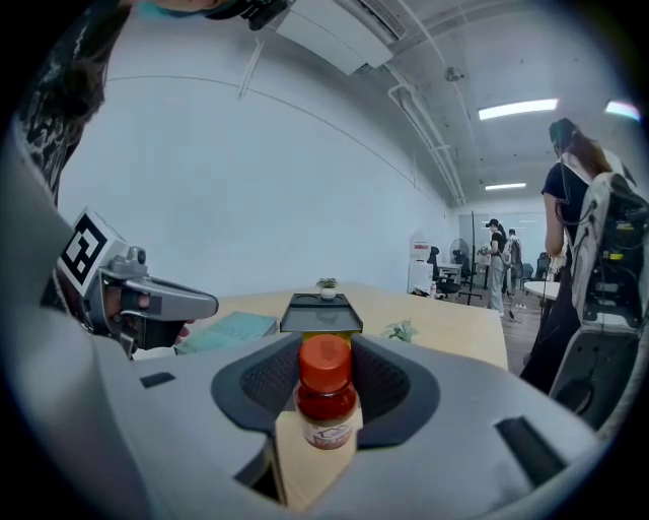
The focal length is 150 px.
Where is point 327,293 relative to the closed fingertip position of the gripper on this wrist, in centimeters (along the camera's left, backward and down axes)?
(-1.4, -43.5, 7.8)

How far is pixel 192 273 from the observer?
2.100ft

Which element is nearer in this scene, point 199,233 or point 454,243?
point 199,233

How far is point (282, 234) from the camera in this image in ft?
3.12

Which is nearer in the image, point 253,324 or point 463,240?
point 253,324

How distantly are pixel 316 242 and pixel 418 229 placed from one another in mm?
2161

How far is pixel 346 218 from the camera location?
4.275 ft

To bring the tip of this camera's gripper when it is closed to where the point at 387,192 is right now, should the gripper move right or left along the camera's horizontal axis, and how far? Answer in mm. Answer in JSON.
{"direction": "right", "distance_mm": 793}

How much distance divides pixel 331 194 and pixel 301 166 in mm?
322

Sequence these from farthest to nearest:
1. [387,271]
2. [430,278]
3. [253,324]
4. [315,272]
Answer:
[430,278]
[387,271]
[315,272]
[253,324]

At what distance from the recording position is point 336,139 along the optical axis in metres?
1.22

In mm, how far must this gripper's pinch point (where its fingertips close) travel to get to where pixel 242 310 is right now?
606

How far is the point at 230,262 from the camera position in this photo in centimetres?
76.6

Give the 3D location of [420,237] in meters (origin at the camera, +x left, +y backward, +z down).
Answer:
(-1.468, -2.122, -0.303)

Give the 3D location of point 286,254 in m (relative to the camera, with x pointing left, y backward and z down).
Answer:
(0.251, -0.974, -0.016)

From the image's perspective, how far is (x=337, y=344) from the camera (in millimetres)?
101

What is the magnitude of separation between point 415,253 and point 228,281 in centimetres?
239.2

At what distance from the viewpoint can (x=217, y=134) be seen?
2.133 feet

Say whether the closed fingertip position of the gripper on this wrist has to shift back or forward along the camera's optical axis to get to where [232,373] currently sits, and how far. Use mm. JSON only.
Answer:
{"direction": "back", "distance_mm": 57}

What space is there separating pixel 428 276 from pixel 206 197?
261.7cm

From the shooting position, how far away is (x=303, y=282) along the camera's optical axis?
41.69 inches

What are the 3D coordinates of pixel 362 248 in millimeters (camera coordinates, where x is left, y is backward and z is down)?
(-362, -1446, -82)

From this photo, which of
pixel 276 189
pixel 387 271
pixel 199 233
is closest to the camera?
pixel 199 233

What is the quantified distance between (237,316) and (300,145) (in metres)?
1.18

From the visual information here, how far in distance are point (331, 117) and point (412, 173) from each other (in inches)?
74.24

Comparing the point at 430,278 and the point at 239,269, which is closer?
the point at 239,269

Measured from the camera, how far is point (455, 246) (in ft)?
12.57
